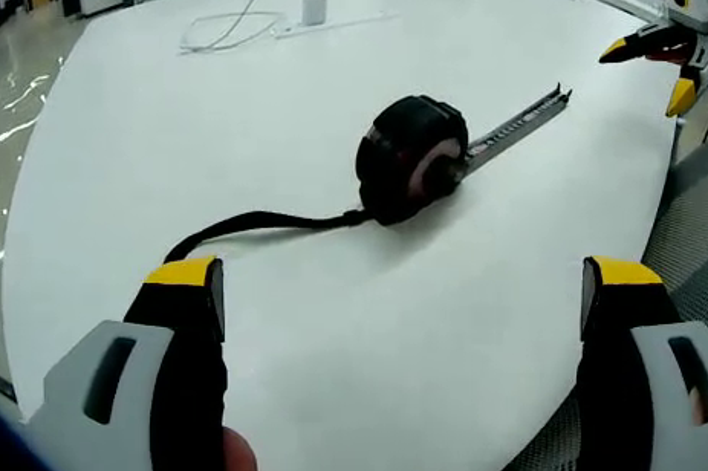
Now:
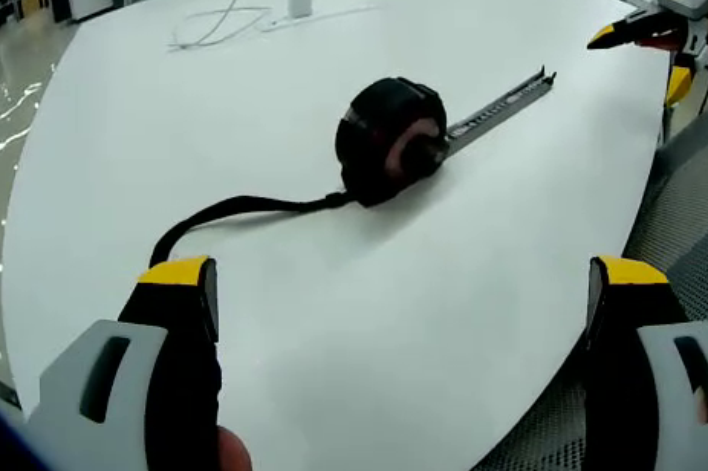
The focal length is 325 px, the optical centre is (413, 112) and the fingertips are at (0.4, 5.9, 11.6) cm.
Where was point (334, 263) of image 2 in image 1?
[351, 280]
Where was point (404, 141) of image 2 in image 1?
[427, 162]
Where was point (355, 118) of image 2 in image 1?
[378, 137]
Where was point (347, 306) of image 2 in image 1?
[366, 325]
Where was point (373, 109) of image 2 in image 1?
[397, 129]
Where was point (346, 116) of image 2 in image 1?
[368, 135]
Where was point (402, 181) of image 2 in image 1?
[422, 200]
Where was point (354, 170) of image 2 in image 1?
[373, 189]
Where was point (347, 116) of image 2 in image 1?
[370, 135]
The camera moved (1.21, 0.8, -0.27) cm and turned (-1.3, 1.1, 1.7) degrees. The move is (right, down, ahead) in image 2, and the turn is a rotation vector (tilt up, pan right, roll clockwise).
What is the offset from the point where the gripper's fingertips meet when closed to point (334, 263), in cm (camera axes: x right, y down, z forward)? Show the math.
Match in image 1: (351, 280)
Lens distortion: too large to triangulate
Estimated depth ≈ 19.3 cm
Right of the camera ≈ -5.2 cm
Down from the camera ≈ 10.0 cm
Offset = (right, down, depth) - fingertips = (-5.2, 10.0, 19.3) - (0.4, 5.9, 11.6) = (-5.6, 4.1, 7.7) cm
Between the fingers? no
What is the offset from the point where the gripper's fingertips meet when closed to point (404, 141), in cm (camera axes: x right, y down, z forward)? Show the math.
Match in image 1: (427, 162)
Lens distortion: small
With the camera's turn undone = (427, 162) rotated by (1.3, -1.1, -1.7) degrees = (422, 154)
Parallax in x = 422 - 404 = 18 px
Pixels from centre = 422 - 413 = 9 px
Depth = (focal length * move right - pixels from centre * move ahead) / parallax = (325 * 1.21 - 9 * (-0.27)) / 18 = (393.25 - (-2.43)) / 18 = 395.68 / 18 = 22.0 cm
Right of the camera = (x - centre x) * depth / focal length = (404 - 413) * 22.0 / 325 = -0.6 cm
Down from the camera = (y - centre y) * depth / focal length = (141 - 112) * 22.0 / 325 = 2.0 cm
Offset = (right, down, depth) - fingertips = (-0.6, 2.0, 22.0) - (0.4, 5.9, 11.6) = (-1.0, -3.9, 10.4) cm
Between the fingers? no
